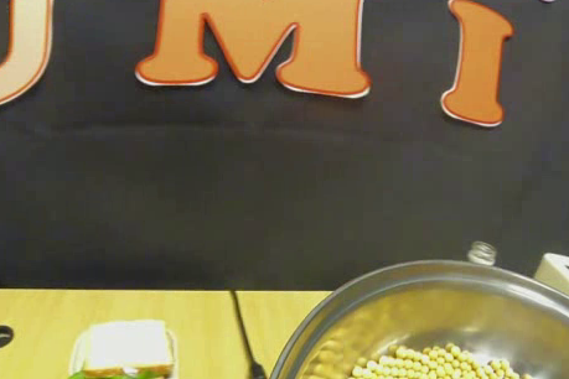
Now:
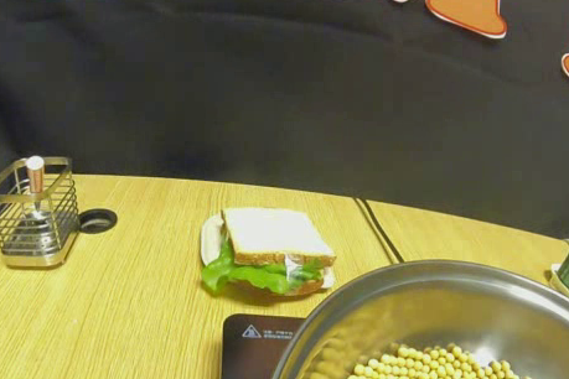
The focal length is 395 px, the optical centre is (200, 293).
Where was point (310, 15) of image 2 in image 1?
[164, 116]
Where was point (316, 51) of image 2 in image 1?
[179, 151]
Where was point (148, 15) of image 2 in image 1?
[28, 137]
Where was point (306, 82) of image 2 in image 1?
[175, 183]
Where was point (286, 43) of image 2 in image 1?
[151, 148]
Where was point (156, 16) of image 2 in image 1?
[35, 138]
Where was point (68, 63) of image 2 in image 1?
out of view
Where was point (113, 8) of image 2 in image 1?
out of view
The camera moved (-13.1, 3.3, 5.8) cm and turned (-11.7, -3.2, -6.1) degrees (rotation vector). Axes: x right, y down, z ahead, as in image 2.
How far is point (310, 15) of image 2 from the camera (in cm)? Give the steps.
In image 1: (164, 116)
Lens distortion: too large to triangulate
Depth by eye ~ 39.5 cm
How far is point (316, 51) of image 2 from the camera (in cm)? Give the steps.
In image 1: (179, 151)
Lens distortion: too large to triangulate
Depth by eye ~ 43.5 cm
